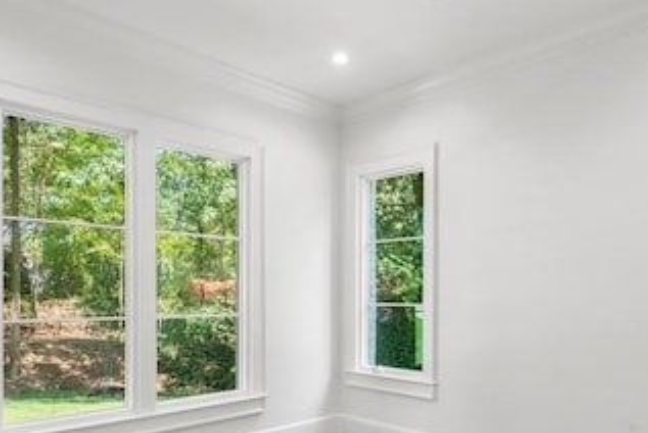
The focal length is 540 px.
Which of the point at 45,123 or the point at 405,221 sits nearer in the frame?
the point at 45,123

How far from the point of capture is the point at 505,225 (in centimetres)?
370

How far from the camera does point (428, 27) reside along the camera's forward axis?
3655 mm

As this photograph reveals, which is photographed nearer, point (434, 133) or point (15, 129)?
point (15, 129)

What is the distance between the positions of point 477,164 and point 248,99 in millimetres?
1858

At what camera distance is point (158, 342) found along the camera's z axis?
3.85m

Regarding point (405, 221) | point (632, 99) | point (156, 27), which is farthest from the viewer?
point (405, 221)

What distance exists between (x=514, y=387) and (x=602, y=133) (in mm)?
1726

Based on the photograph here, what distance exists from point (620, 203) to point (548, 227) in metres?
0.47

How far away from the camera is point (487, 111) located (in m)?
3.95

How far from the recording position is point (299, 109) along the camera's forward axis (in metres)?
4.83

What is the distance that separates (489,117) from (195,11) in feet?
6.68

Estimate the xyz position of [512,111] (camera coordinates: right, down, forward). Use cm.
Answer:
(132, -71, 379)

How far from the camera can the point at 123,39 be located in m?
3.85

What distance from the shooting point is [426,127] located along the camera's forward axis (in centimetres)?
437

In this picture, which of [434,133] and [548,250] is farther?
[434,133]

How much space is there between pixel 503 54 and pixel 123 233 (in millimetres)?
2855

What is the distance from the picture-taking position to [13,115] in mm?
3509

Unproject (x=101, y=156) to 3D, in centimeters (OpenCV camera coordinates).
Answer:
(-142, -35, 383)

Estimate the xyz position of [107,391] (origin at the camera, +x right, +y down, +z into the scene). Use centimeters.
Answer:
(-141, 117, 362)

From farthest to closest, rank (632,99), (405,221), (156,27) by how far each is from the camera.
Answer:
(405,221) > (156,27) > (632,99)

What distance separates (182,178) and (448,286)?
6.96ft

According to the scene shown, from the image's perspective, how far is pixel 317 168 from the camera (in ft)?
16.1
